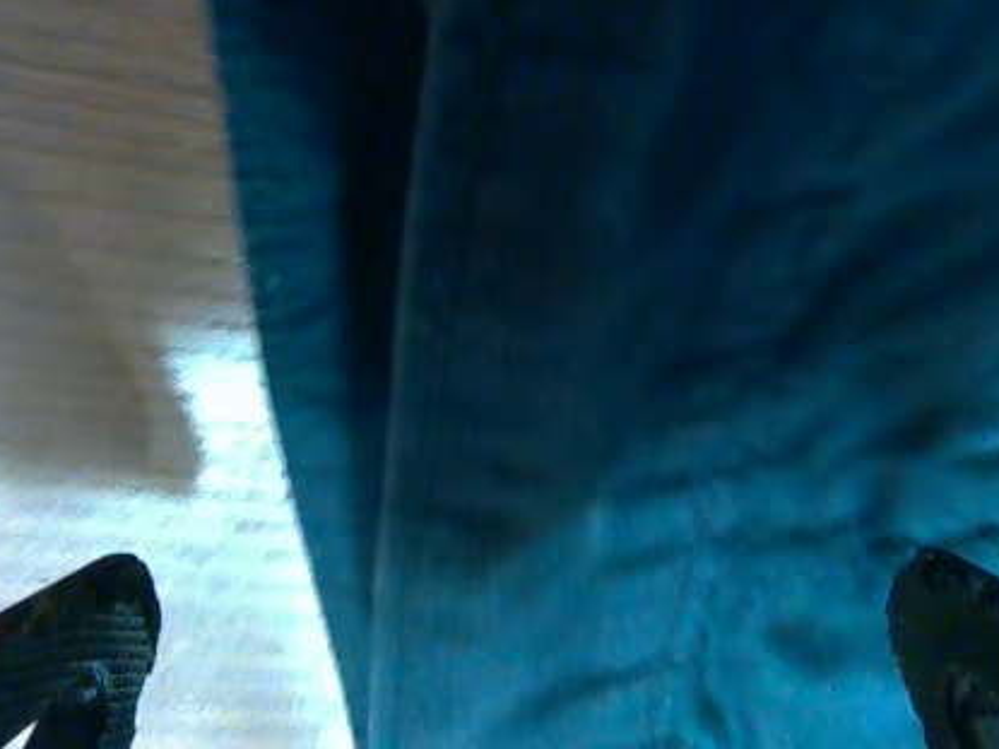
> Aligning with the navy fabric at pixel x=764, y=181. Lateral correction? Vertical correction?
right: 1.3 inches and up: 1.6 inches
> How far is the navy fabric at pixel x=764, y=181 in front of your fingers, counting only the direction they point?
1.4 inches
